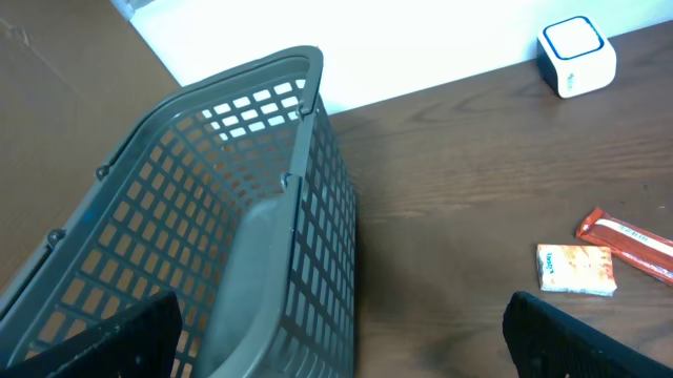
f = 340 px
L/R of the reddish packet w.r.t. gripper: right
